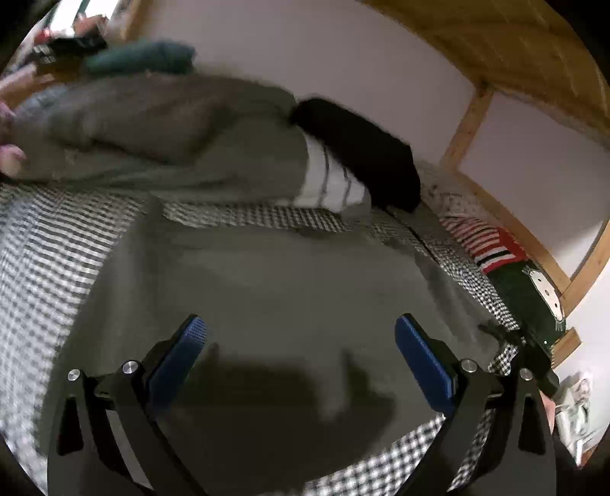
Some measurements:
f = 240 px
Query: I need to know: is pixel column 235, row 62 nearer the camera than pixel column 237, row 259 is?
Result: no
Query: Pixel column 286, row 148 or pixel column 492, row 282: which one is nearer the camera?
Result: pixel column 286, row 148
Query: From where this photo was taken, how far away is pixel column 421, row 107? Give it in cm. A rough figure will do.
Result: 100
